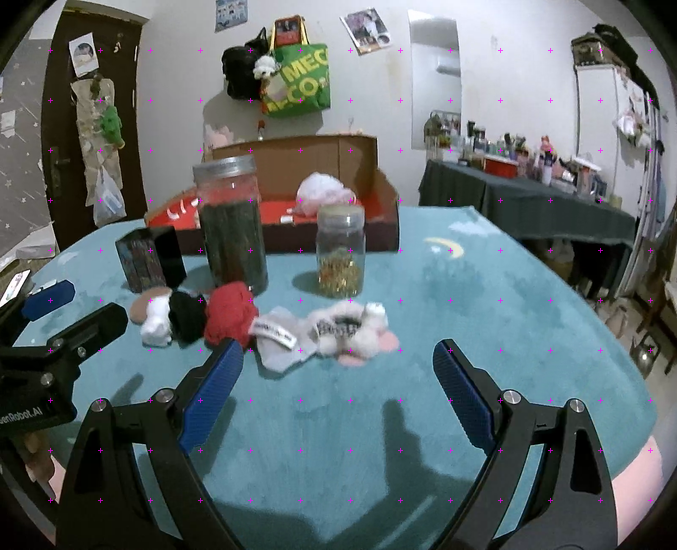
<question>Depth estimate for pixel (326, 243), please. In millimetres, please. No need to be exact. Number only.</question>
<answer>216</answer>
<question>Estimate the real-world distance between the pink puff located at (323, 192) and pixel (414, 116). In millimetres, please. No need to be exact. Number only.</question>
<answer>1140</answer>
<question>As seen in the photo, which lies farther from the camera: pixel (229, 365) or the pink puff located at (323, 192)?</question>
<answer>pink puff located at (323, 192)</answer>
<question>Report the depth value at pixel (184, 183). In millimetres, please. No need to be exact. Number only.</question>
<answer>1409</answer>
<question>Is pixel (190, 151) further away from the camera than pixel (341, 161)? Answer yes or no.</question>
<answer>Yes.</answer>
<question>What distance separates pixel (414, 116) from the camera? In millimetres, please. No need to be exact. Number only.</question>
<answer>1199</answer>
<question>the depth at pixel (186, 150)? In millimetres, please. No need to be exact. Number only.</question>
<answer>1304</answer>
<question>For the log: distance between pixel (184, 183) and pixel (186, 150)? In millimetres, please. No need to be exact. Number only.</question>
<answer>218</answer>
